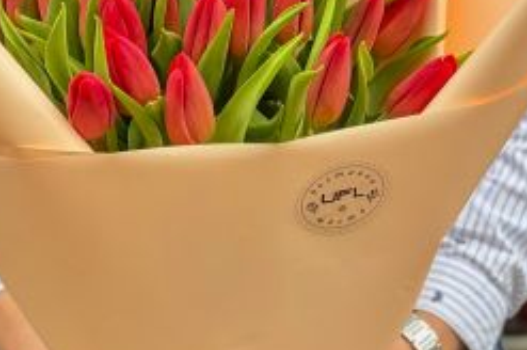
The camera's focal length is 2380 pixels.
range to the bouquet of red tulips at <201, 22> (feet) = 3.9
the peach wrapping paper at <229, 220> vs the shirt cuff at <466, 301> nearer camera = peach wrapping paper
